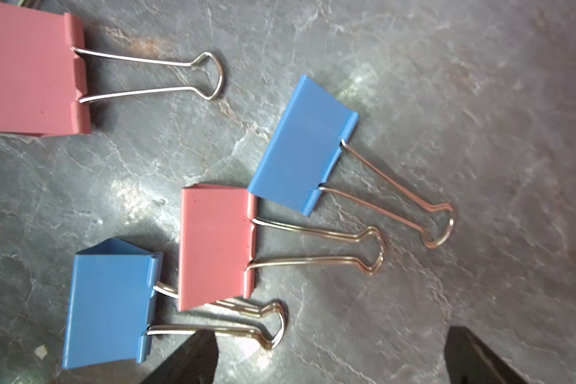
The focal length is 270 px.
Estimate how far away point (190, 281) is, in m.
0.13
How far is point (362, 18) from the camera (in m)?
0.13
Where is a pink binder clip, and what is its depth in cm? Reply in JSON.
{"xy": [30, 42], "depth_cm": 12.4}
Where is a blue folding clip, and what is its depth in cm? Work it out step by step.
Pixel: (317, 122)
Edge pixels: (274, 132), (454, 218)
Span in the image = √((454 - 274)² + (218 - 132)²) = 199 px
True span ≈ 9.5 cm
Distance = focal length · true span / span in the image = 270 · 9.5 / 199 = 12.9 cm
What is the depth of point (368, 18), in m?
0.13
